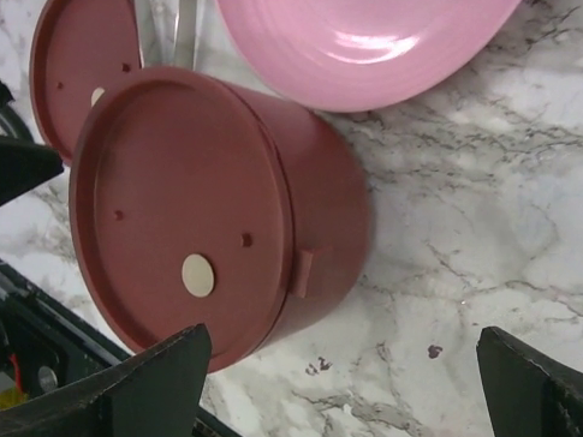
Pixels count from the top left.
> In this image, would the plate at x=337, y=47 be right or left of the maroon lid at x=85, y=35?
right
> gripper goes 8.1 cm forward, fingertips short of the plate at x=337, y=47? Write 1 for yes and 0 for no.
1
